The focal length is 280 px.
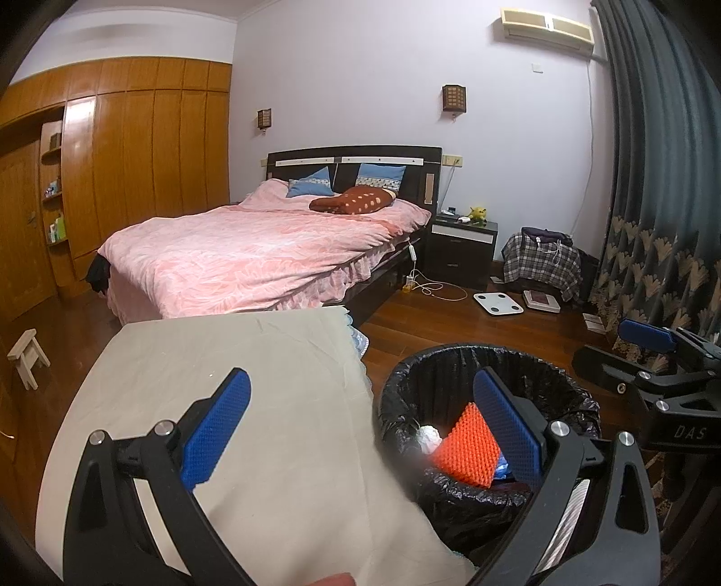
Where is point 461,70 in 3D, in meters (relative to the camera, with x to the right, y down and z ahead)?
(0.827, -1.894, 1.635)

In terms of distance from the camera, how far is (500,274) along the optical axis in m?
2.110

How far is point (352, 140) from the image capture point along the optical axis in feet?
7.717

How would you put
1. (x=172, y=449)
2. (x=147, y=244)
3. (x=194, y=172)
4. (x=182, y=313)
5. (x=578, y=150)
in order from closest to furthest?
(x=172, y=449), (x=182, y=313), (x=147, y=244), (x=578, y=150), (x=194, y=172)

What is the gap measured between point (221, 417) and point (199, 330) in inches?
21.04

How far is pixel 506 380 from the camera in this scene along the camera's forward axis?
45.6 cm

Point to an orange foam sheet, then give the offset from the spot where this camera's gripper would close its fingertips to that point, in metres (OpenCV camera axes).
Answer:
(467, 451), offset (0.160, 0.203, 0.224)

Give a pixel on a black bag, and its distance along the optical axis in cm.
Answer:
(397,406), 33.6 cm

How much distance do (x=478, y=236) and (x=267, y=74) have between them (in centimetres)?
309.3

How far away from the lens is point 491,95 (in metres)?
1.632

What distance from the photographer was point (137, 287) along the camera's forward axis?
2.490 ft

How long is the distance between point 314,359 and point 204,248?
761 mm

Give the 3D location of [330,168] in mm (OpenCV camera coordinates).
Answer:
(-313, -1232, 2485)

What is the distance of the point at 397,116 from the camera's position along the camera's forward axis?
2.065 meters

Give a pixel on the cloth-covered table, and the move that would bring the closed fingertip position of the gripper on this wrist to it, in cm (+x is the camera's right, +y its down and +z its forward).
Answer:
[253,361], offset (-19.4, 8.1, 32.4)

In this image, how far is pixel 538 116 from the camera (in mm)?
1523

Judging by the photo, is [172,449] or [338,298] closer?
[172,449]

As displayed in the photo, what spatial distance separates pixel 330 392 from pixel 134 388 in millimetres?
360

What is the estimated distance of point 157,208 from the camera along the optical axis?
2500 millimetres

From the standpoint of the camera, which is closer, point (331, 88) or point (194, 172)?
point (331, 88)
